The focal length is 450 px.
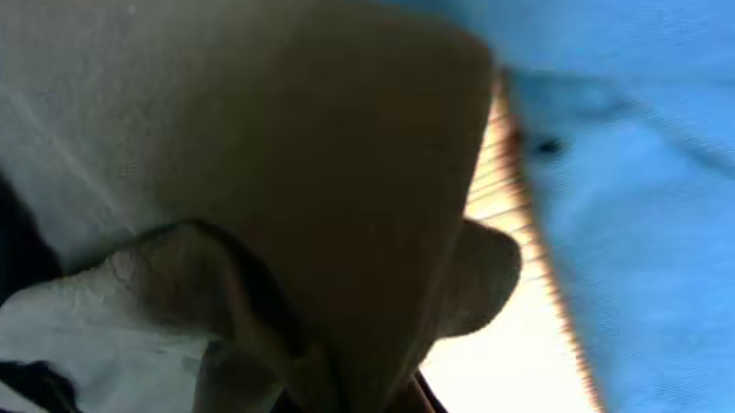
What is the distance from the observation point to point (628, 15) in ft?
0.348

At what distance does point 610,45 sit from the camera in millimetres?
110

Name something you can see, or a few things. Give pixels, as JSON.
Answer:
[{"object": "fabric", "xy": [261, 140]}]

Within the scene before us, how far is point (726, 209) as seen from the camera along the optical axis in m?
0.143

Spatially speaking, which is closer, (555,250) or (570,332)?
(555,250)

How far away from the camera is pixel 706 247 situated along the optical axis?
0.485 ft

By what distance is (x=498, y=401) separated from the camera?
0.223 meters

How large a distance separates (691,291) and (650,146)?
0.060 m

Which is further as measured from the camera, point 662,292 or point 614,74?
point 662,292

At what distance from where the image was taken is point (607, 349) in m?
0.178

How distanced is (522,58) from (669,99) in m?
0.039

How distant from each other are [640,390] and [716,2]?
0.147 meters

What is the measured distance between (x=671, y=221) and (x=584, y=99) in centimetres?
5.4

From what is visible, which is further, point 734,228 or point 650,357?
point 650,357

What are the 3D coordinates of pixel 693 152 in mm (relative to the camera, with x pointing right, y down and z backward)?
(94, -16, -131)

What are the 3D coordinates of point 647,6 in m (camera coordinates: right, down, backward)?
(0.065, -0.047, -0.105)

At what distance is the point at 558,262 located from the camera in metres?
0.170

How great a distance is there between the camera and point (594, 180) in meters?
0.140
